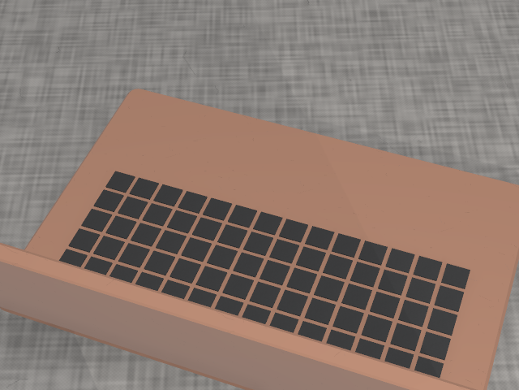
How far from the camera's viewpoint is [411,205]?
0.678m

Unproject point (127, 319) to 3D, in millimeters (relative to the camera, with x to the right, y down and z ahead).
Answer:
(-65, 61, 473)

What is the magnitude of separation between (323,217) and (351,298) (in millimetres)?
71

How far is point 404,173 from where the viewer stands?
0.698m

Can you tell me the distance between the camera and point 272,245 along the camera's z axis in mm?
657

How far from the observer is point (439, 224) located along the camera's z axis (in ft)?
2.186

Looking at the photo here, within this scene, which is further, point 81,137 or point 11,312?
point 81,137

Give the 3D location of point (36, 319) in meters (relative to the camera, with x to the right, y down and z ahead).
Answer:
(-0.146, 0.082, 0.629)

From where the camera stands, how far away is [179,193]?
27.05 inches

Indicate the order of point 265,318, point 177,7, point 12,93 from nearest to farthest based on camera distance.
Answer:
point 265,318, point 12,93, point 177,7

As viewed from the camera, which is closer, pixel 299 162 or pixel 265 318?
pixel 265 318

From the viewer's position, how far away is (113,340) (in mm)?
594

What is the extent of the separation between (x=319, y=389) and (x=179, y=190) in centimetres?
24.8

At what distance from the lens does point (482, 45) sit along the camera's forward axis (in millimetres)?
807

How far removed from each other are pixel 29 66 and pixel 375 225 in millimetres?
328

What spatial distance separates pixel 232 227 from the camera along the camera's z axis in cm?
66.6

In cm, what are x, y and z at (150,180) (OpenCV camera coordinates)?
(-7.9, -1.0, 69.6)

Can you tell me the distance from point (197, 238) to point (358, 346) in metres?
0.137

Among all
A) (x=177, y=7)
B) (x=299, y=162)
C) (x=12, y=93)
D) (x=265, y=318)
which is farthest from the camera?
(x=177, y=7)

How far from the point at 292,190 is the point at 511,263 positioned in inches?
6.30

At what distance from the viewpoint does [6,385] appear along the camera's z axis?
0.603m

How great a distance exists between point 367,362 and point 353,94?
1.345 feet
